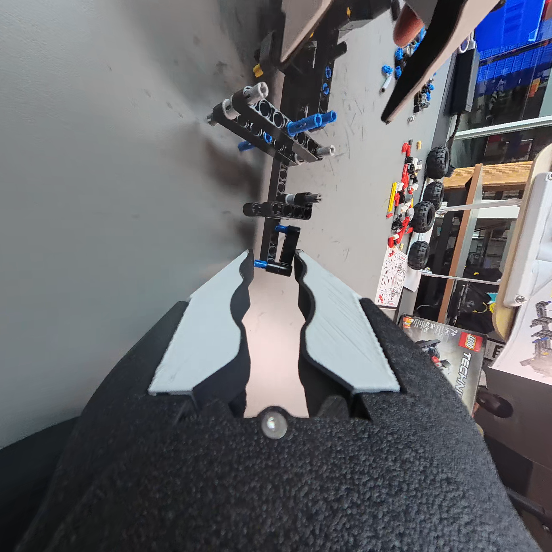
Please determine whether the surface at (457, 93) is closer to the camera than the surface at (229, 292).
No
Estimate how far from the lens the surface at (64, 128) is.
0.082 m
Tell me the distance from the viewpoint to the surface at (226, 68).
0.121 m
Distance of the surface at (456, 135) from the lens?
3.186 m
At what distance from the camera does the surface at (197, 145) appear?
0.118 m
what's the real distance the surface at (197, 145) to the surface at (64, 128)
0.052 m
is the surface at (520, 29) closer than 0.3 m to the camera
No
